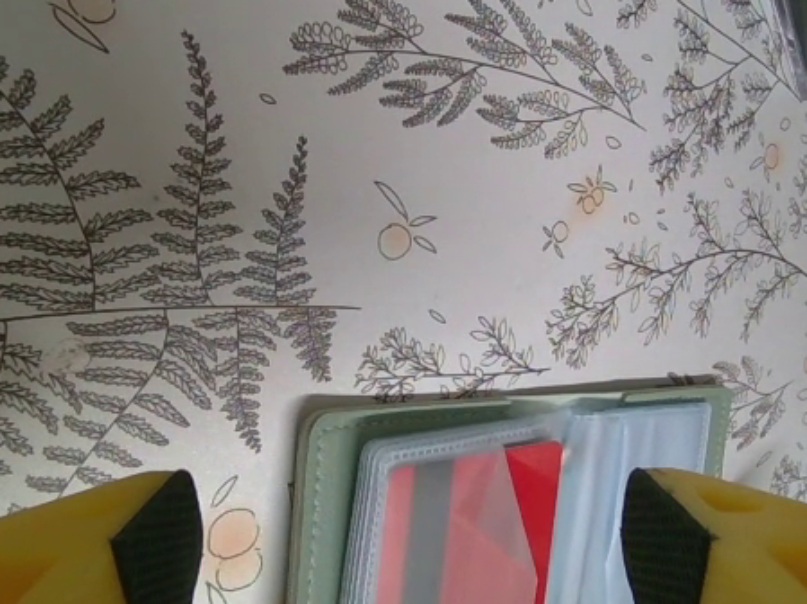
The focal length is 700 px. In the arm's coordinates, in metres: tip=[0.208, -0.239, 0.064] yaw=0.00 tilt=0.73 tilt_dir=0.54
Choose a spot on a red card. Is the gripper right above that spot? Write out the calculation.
Red card: at (534, 504)
Where the gripper would land: (247, 404)
Offset right in the picture ≈ 0.067 m
Offset up in the picture ≈ -0.036 m
Picture right, in the arm's axes = (cos(yaw), sin(yaw)) = (cos(0.00), sin(0.00)) = (1.000, 0.000)
Picture up, in the arm's axes = (-sin(yaw), cos(yaw)) = (0.000, 1.000)
Move = offset right × picture right + offset up × picture up = 0.067 × (1.000, 0.000) + (-0.036) × (0.000, 1.000) = (0.067, -0.036) m
New position = tip + move = (0.208, -0.239) + (0.067, -0.036) = (0.275, -0.275) m
Length of the move = √(0.067² + (-0.036)²) = 0.076 m
Lined up (within 0.02 m)? 0.076 ≥ 0.02, so no
